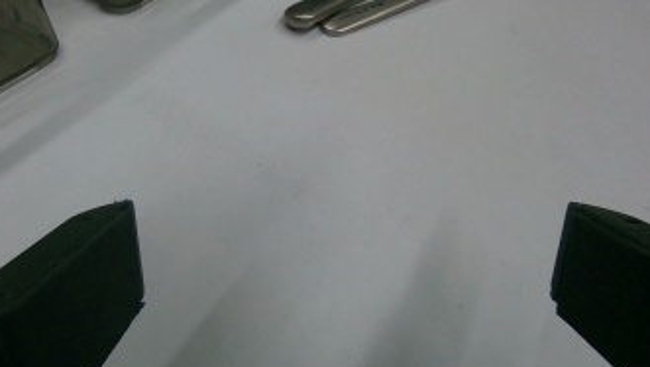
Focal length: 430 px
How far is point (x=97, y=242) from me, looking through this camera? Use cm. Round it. 7 centimetres
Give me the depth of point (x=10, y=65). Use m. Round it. 0.15 metres
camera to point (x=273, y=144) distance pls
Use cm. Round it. 16 centimetres
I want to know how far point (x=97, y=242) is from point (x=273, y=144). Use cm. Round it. 9 centimetres
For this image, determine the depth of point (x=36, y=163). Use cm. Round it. 14 centimetres
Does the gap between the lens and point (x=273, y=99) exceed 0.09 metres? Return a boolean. true
